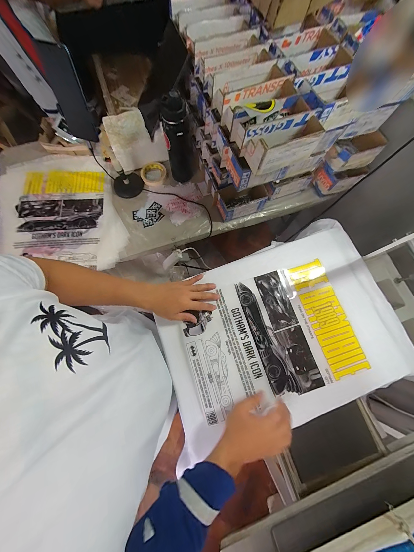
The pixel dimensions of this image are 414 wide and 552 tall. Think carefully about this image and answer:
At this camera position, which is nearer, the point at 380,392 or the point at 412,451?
the point at 412,451

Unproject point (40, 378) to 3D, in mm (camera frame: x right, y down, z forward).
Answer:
(-145, 90, 170)

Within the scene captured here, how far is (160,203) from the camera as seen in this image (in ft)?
2.42

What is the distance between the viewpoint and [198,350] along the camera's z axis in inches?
18.54

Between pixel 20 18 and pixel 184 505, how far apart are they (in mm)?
1753

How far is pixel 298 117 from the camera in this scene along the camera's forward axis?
43.3 centimetres

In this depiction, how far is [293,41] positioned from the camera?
51.6 cm

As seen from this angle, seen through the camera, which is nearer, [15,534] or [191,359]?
[15,534]

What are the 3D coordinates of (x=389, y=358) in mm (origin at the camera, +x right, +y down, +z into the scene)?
(451, 204, 483)

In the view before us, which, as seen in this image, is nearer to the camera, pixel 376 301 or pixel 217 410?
pixel 217 410

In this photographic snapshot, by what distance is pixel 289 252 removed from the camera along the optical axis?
1.785ft

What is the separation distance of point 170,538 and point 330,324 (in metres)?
0.49

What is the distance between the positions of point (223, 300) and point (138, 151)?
0.63 meters

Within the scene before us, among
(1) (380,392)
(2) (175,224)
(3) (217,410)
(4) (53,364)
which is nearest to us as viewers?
(4) (53,364)

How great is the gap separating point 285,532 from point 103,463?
0.47 m

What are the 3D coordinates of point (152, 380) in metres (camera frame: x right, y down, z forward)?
(-0.097, 0.187, 0.347)

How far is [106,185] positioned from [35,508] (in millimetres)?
841

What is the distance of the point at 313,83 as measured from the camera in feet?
1.55

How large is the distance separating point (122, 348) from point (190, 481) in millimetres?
252

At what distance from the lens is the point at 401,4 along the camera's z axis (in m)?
0.52

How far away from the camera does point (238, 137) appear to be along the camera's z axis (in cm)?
49.2

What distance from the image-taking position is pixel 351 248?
1.857 ft

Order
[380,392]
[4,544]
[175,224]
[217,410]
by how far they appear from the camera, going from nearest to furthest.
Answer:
1. [4,544]
2. [217,410]
3. [175,224]
4. [380,392]
